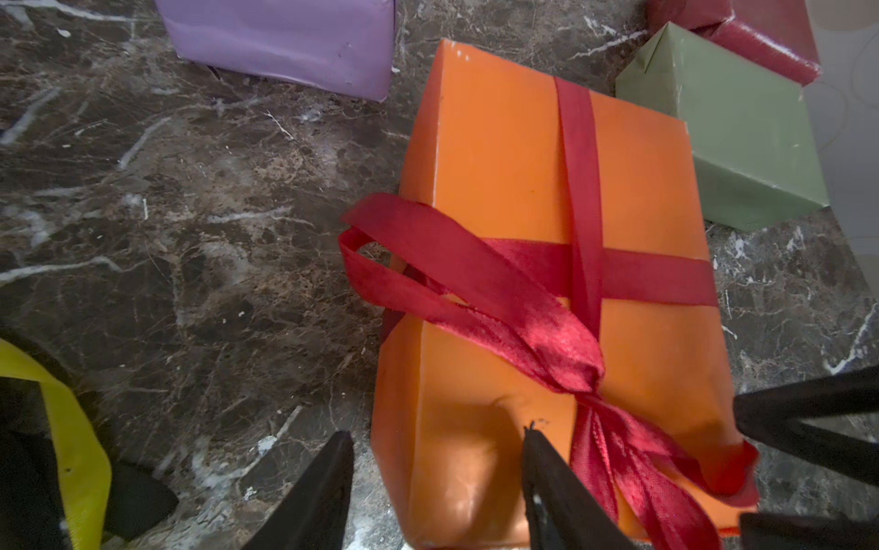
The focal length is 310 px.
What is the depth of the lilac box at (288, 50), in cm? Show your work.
Physical span ≈ 13.7 cm
Edge pixels: (176, 50), (393, 50)
Span in pixels = 393 - 176 = 217 px
Distance = focal length · physical span / span in pixels = 310 · 13.7 / 217 = 19.6 cm
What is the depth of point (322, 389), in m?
0.18
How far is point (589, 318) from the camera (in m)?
0.11
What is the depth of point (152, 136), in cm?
19.0
